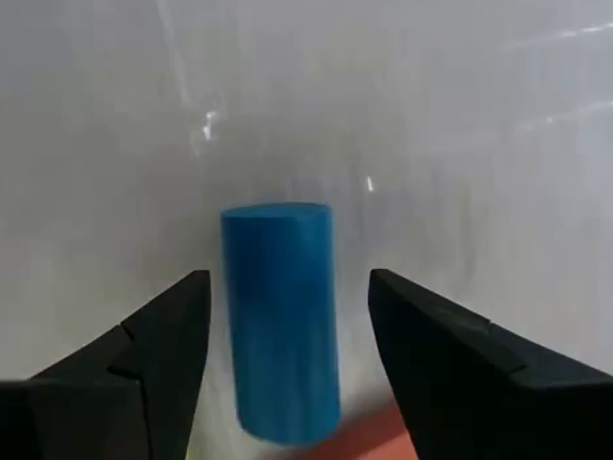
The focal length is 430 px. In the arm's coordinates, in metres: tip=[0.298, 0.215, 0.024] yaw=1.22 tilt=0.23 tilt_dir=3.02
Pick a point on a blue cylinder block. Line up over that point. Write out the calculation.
Blue cylinder block: at (280, 315)
Spot straight below the gripper: (300, 294)
Offset right in the picture: about -0.005 m
Offset up in the picture: about -0.004 m
Picture right, in the arm's axes = (cos(yaw), sin(yaw)) = (cos(1.22), sin(1.22)) = (0.344, 0.939)
Picture up, in the arm's axes = (-sin(yaw), cos(yaw)) = (-0.939, 0.344)
Move = offset right * picture right + offset up * picture up = -0.005 * (0.344, 0.939) + (-0.004) * (-0.939, 0.344) = (0.002, -0.006) m
Goal = tip + move = (0.298, 0.215) + (0.002, -0.006) = (0.300, 0.209) m
Distance to move = sqrt(0.002^2 + (-0.006)^2) = 0.006 m
Lined up already (within 0.02 m)? 0.006 < 0.02, so yes
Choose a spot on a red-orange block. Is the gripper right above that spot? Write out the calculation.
Red-orange block: at (375, 440)
Spot straight below the gripper: (300, 294)
Offset right in the picture: about 0.026 m
Offset up in the picture: about -0.053 m
Picture right, in the arm's axes = (cos(yaw), sin(yaw)) = (cos(1.22), sin(1.22)) = (0.344, 0.939)
Picture up, in the arm's axes = (-sin(yaw), cos(yaw)) = (-0.939, 0.344)
Move = offset right * picture right + offset up * picture up = 0.026 * (0.344, 0.939) + (-0.053) * (-0.939, 0.344) = (0.059, 0.006) m
Goal = tip + move = (0.298, 0.215) + (0.059, 0.006) = (0.357, 0.221) m
Distance to move = sqrt(0.059^2 + 0.006^2) = 0.059 m
Lined up (within 0.02 m)? 0.059 >= 0.02, so no
